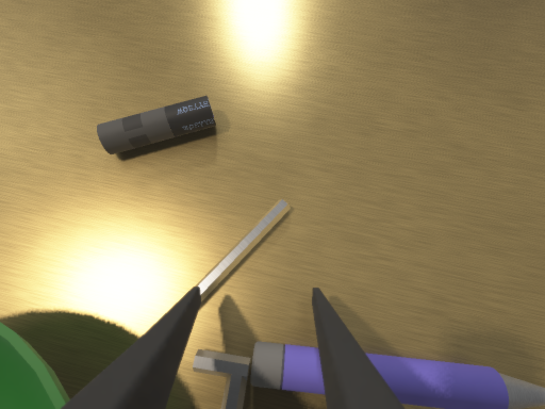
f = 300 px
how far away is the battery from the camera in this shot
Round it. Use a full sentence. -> Measured from the camera, the battery is 17 cm away.
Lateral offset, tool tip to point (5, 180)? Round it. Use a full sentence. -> With respect to the gripper tips, the lateral displacement of point (5, 180) is 15 cm left.
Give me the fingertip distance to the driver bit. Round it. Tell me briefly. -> Distance from the fingertips to the driver bit: 3 cm.
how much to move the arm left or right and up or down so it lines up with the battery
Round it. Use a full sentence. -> For a straight-on approach to the battery, shift the end effector 6 cm left and 7 cm up.
